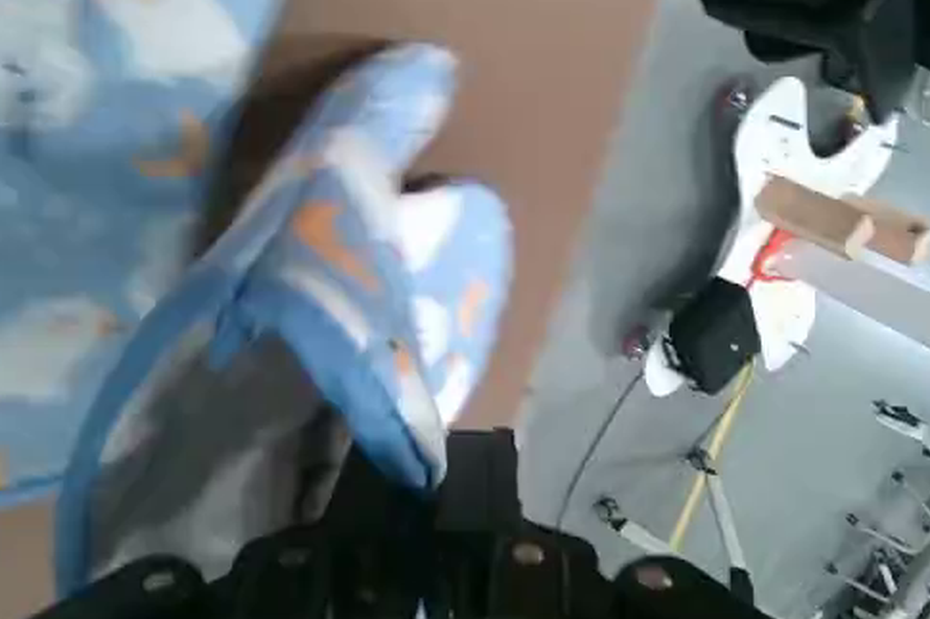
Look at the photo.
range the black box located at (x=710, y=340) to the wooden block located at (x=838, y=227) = 0.395 meters
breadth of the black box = 0.242 meters
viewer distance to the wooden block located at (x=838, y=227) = 1.697 meters
